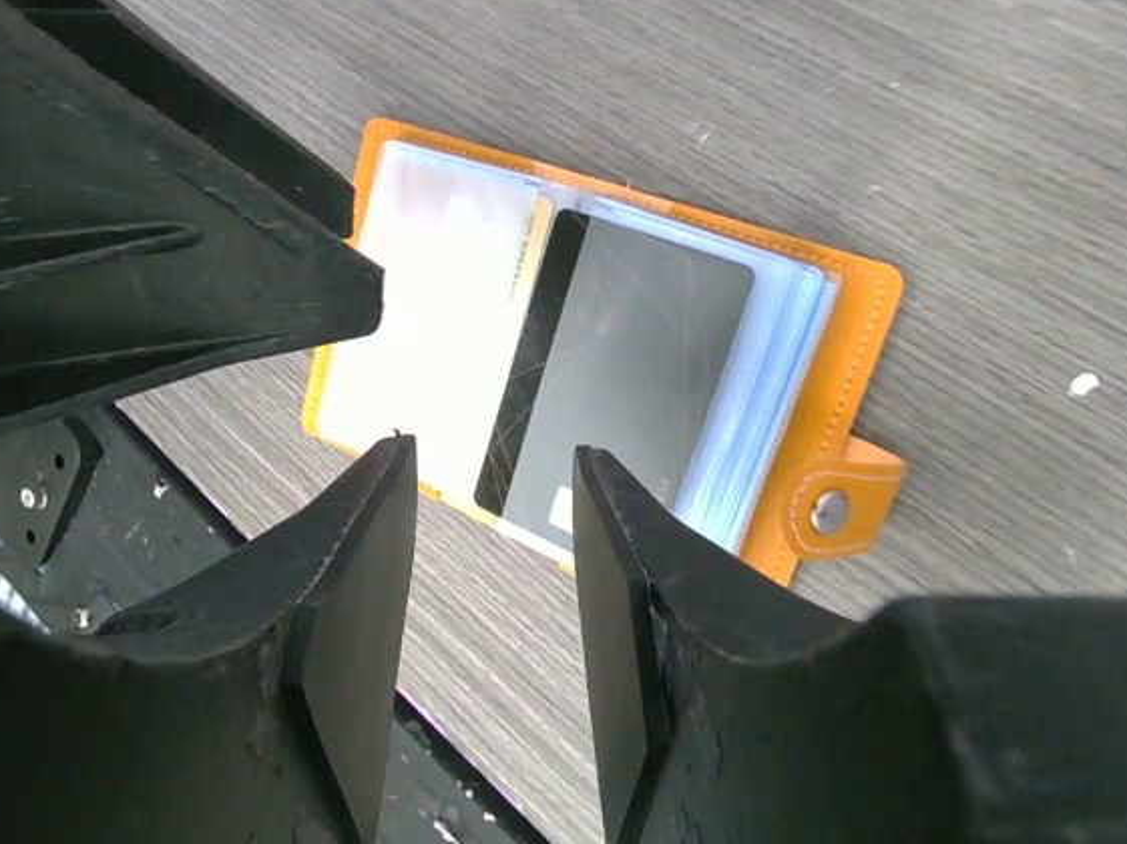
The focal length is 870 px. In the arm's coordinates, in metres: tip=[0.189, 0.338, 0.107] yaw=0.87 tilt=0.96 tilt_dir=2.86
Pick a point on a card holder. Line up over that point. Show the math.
Card holder: pixel (820, 501)
Spot straight below the gripper: (649, 422)
Gap right in the picture ≈ 0.045 m
Gap up in the picture ≈ -0.012 m
Picture right, in the arm's axes = (cos(yaw), sin(yaw)) = (cos(0.87), sin(0.87)) = (0.645, 0.764)
Picture up, in the arm's axes = (-sin(yaw), cos(yaw)) = (-0.764, 0.645)
Move = gap right · picture right + gap up · picture up = 0.045 · (0.645, 0.764) + (-0.012) · (-0.764, 0.645) = (0.038, 0.027) m
Goal = tip + move = (0.189, 0.338) + (0.038, 0.027) = (0.227, 0.365) m
Length of the move = √(0.038² + 0.027²) = 0.047 m
Lined up before the move (within 0.02 m)? 0.047 ≥ 0.02, so no
